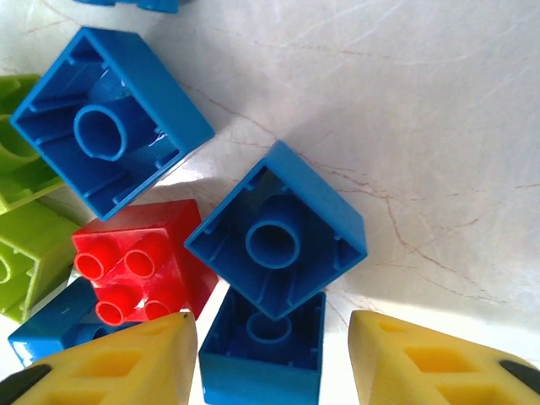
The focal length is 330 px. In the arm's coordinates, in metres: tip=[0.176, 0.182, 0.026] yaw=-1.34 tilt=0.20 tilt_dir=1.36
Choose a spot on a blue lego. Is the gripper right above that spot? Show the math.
Blue lego: at (258, 371)
Going straight down, the gripper lands at: (271, 328)
Gap right in the image ~ -0.001 m
Gap up in the image ~ -0.005 m
Image right, in the arm's axes = (cos(yaw), sin(yaw)) = (cos(-1.34), sin(-1.34)) = (0.229, -0.973)
Image up, in the arm's axes = (-sin(yaw), cos(yaw)) = (0.973, 0.229)
Move = gap right * image right + gap up * image up = -0.001 * (0.229, -0.973) + (-0.005) * (0.973, 0.229) = (-0.005, 0.000) m
New position = tip + move = (0.176, 0.182) + (-0.005, 0.000) = (0.171, 0.182) m
Length of the move = sqrt((-0.005)**2 + 0.000**2) = 0.005 m
Lined up (within 0.02 m)? 0.005 < 0.02, so yes
